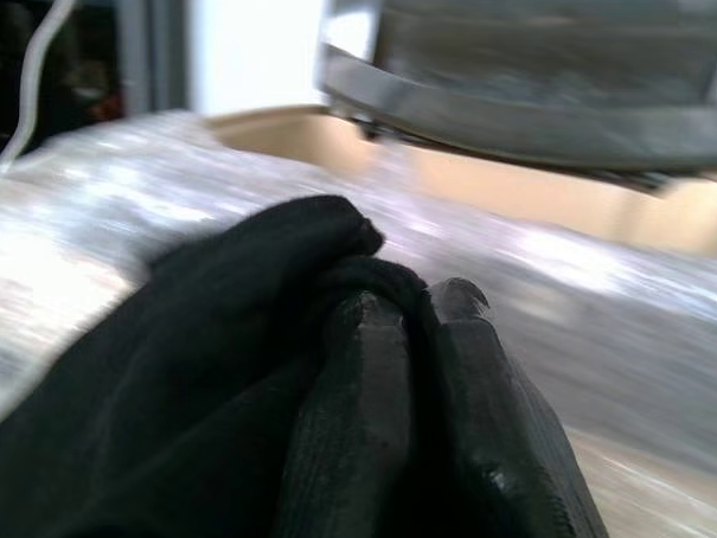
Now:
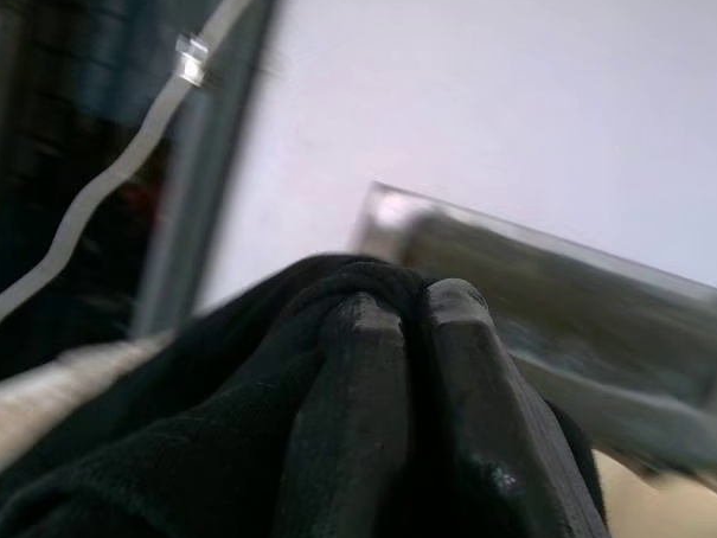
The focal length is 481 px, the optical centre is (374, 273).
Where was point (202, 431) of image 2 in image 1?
on the gripper
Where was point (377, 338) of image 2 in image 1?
on the gripper
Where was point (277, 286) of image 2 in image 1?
on the gripper
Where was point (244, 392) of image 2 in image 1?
on the gripper
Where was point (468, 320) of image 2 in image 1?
on the gripper
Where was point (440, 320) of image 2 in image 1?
on the gripper
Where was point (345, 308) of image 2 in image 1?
on the gripper
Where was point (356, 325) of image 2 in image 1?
on the gripper
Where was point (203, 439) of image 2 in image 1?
on the gripper
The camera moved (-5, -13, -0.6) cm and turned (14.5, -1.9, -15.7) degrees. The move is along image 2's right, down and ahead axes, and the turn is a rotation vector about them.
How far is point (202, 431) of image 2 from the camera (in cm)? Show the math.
In image 1: it moves with the camera, so can't triangulate
Depth by eye ≈ 6.1 cm
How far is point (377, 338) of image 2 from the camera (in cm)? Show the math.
In image 1: it moves with the camera, so can't triangulate
Depth by eye ≈ 7.3 cm
